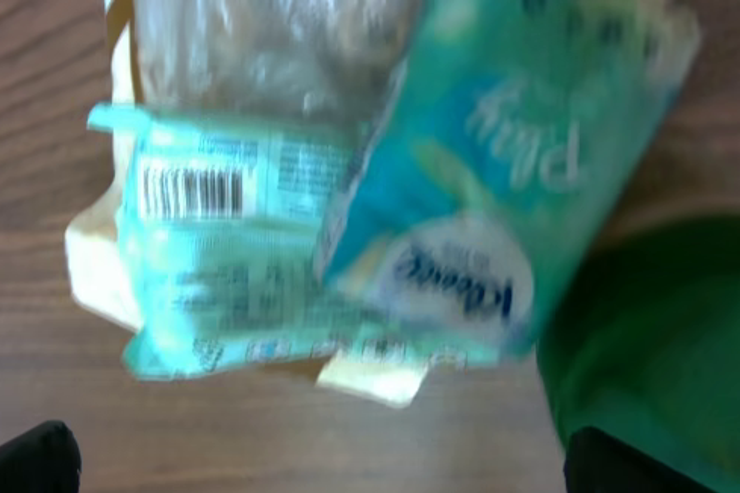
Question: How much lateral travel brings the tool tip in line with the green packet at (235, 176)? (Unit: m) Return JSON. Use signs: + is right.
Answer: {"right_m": -0.024}

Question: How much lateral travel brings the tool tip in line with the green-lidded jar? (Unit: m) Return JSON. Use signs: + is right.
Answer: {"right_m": 0.065}

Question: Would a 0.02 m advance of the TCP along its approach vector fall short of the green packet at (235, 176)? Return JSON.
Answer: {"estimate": true}

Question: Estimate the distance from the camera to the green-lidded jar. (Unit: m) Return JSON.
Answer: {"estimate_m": 0.091}

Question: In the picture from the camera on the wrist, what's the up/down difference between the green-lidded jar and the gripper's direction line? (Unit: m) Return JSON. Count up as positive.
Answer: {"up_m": 0.021}

